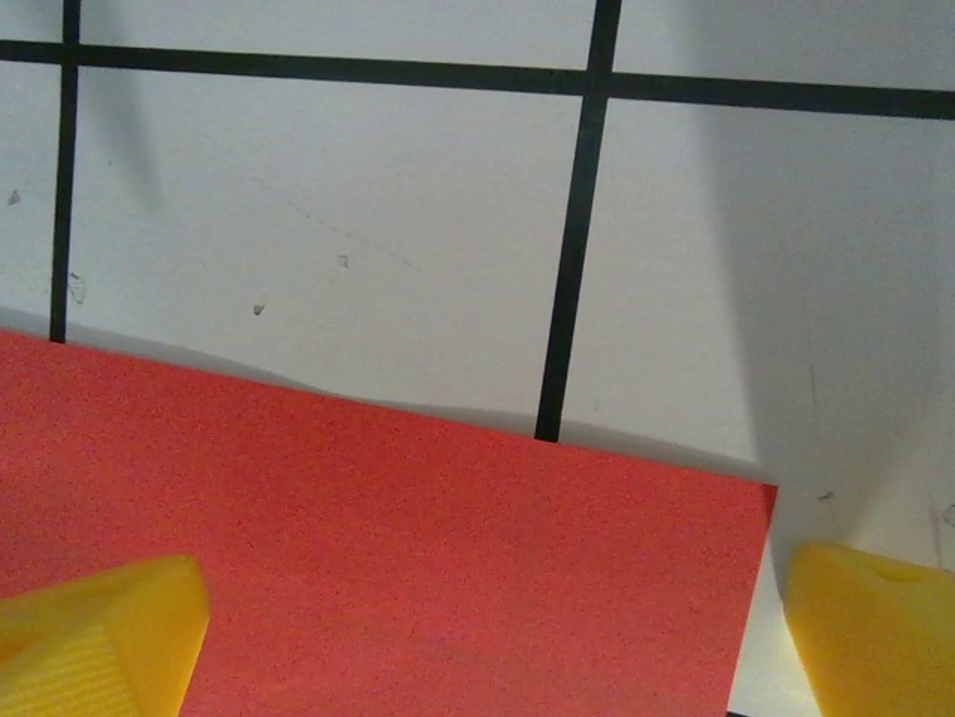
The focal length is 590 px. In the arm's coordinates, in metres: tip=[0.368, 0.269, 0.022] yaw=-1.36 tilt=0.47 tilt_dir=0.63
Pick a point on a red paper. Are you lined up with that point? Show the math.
Red paper: pixel (403, 563)
Spot straight below the gripper: (501, 560)
Offset right in the picture ≈ -0.018 m
Offset up in the picture ≈ -0.001 m
Picture right, in the arm's axes = (cos(yaw), sin(yaw)) = (cos(-1.36), sin(-1.36)) = (0.209, -0.978)
Picture up, in the arm's axes = (-sin(yaw), cos(yaw)) = (0.978, 0.209)
Move = offset right × picture right + offset up × picture up = -0.018 × (0.209, -0.978) + (-0.001) × (0.978, 0.209) = (-0.005, 0.017) m
Goal = tip + move = (0.368, 0.269) + (-0.005, 0.017) = (0.363, 0.286) m
Length of the move = √((-0.005)² + 0.017²) = 0.018 m
Lined up (within 0.02 m)? 0.018 < 0.02, so yes
